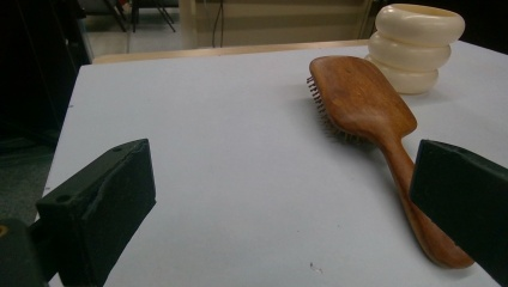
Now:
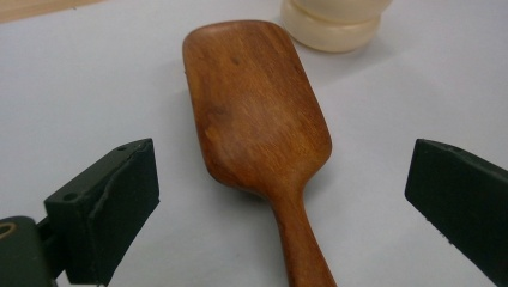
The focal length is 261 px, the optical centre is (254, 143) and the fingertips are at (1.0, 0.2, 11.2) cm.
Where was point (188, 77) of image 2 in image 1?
[316, 78]
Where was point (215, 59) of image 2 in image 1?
[334, 69]
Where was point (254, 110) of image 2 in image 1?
[364, 93]
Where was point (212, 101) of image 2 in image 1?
[335, 87]
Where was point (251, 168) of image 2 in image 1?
[365, 119]
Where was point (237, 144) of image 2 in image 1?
[355, 107]
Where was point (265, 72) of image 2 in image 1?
[368, 78]
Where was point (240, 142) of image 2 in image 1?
[357, 106]
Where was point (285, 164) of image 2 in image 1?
[389, 120]
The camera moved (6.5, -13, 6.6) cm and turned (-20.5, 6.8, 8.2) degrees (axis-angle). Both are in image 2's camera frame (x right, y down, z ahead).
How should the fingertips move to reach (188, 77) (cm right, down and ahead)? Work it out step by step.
In image 1: (316, 78)
Lens distortion: small
Without the rotation = (316, 78) rotated by (20.5, -6.8, -8.2) degrees = (273, -41)
Parallax in y = -41 - 77 = -118 px
Pixels from centre = -41 - 143 = -184 px
Depth = (focal length * move down - pixels from centre * move ahead) / parallax = (261 * (-13) - (-184) * 6.6) / (-118) = (-3393 - (-1214.4)) / (-118) = -2178.6 / (-118) = 18.5 cm
Right of the camera = (x - centre x) * depth / focal length = (188 - 254) * 18.5 / 261 = -4.7 cm
Down from the camera = (y - centre y) * depth / focal length = (77 - 143) * 18.5 / 261 = -4.7 cm
Offset = (right, down, depth) - fingertips = (-4.7, -4.7, 18.5) - (1.0, 0.2, 11.2) = (-5.7, -4.9, 7.3) cm
Between the fingers? no
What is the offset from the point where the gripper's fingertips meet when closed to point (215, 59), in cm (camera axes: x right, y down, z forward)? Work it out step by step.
In image 1: (334, 69)
Lens distortion: small
Without the rotation = (334, 69) rotated by (20.5, -6.8, -8.2) degrees = (293, -56)
Parallax in y = -56 - 59 = -115 px
Pixels from centre = -56 - 143 = -199 px
Depth = (focal length * move down - pixels from centre * move ahead) / parallax = (261 * (-13) - (-199) * 6.6) / (-115) = (-3393 - (-1313.4)) / (-115) = -2079.6 / (-115) = 18.1 cm
Right of the camera = (x - centre x) * depth / focal length = (215 - 254) * 18.1 / 261 = -2.7 cm
Down from the camera = (y - centre y) * depth / focal length = (59 - 143) * 18.1 / 261 = -5.8 cm
Offset = (right, down, depth) - fingertips = (-2.7, -5.8, 18.1) - (1.0, 0.2, 11.2) = (-3.7, -6.0, 6.9) cm
Between the fingers? no
